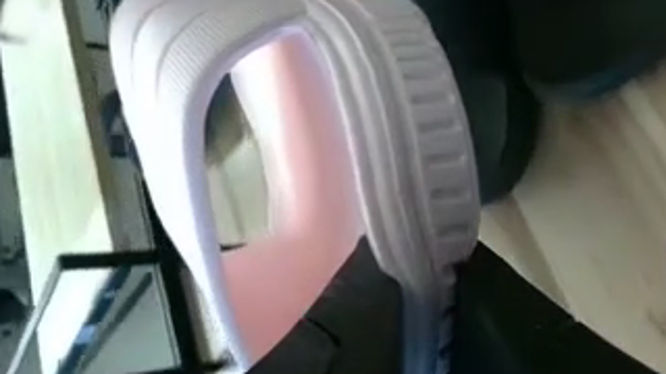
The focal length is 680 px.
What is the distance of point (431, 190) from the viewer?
0.094 metres

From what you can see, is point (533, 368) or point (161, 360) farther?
point (161, 360)

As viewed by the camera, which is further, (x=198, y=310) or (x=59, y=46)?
(x=198, y=310)

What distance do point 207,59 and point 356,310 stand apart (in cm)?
5.7

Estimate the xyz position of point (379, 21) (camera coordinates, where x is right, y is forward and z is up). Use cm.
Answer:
(0.7, 10.2, 2.5)

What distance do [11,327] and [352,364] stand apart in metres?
4.058

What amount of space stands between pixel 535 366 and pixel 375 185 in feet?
0.121

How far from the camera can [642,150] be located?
0.294 metres

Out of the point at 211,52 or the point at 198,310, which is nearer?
the point at 211,52

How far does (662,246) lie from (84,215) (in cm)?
35.8

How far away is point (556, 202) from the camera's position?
0.332 m

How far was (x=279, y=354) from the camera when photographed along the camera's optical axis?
0.068 meters

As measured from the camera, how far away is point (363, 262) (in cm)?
9.4

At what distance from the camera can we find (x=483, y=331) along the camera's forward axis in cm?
7.4

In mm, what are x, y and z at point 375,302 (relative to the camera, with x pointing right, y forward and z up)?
(5, 80, -14)

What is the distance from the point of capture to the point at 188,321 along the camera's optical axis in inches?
26.86

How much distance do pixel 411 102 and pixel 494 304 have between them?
3.2 cm

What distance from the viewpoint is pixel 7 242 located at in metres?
3.517

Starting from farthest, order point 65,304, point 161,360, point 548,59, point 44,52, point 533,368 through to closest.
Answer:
point 161,360 → point 44,52 → point 65,304 → point 548,59 → point 533,368

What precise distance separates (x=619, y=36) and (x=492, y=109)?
72 mm

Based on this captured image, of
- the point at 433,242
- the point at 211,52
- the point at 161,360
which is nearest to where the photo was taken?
the point at 433,242

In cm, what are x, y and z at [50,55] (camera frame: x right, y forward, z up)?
(-22.6, 54.9, 10.7)

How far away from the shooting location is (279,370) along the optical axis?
64mm
